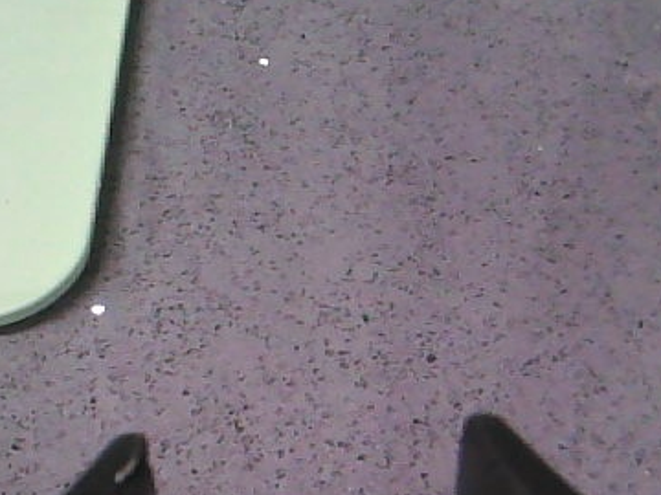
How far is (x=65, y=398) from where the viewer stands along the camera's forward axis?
29.7cm

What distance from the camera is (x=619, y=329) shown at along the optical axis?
12.34 inches

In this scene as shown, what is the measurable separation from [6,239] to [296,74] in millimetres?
143

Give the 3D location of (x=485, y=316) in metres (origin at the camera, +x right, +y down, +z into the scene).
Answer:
(0.054, 0.024, 0.317)

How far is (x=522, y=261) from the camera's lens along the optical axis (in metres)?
0.331

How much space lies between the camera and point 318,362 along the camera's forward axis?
1.001 feet

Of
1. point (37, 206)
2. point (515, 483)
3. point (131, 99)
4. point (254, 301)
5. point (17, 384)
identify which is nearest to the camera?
point (515, 483)

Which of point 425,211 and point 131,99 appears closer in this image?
point 425,211

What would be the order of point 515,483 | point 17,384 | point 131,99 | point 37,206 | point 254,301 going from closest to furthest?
point 515,483 < point 17,384 < point 254,301 < point 37,206 < point 131,99

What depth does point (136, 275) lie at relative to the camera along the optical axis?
328 millimetres

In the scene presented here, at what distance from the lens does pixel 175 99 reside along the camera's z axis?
0.386 meters

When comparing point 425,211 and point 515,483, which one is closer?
point 515,483

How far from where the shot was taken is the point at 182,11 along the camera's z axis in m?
0.425

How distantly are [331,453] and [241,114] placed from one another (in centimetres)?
15.9

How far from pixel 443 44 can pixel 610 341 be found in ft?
0.536

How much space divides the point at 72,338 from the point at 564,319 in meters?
0.171

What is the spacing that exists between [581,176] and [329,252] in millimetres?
105

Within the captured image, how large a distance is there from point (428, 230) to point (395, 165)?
3.5 cm

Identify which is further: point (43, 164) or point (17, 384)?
point (43, 164)

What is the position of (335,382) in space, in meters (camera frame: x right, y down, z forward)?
(0.001, 0.045, 0.301)

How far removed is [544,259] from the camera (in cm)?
33.2

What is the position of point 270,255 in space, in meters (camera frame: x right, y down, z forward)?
(-0.022, 0.003, 0.334)

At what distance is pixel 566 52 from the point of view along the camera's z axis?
404 mm
